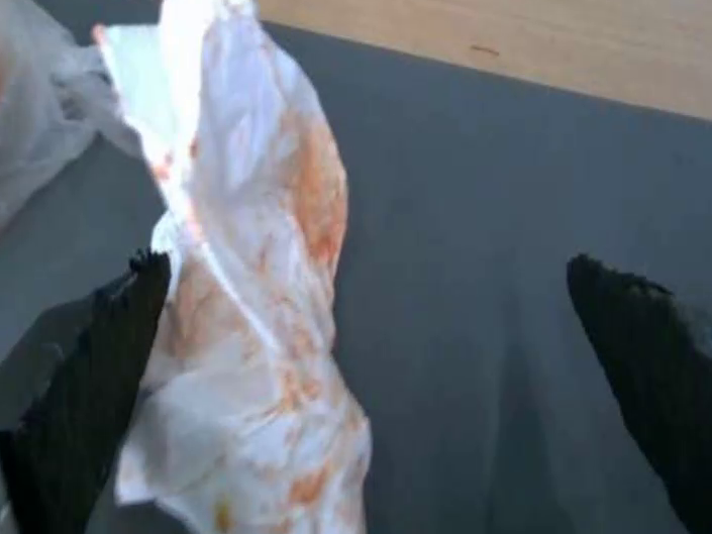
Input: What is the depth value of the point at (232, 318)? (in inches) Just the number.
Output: 3.9
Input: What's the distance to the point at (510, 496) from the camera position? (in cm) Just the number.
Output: 12.1
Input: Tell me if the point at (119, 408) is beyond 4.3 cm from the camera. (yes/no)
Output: yes
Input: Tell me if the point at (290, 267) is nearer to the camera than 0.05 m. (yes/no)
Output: no
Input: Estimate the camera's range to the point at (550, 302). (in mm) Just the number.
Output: 150
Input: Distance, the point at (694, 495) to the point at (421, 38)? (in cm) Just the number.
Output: 15.7
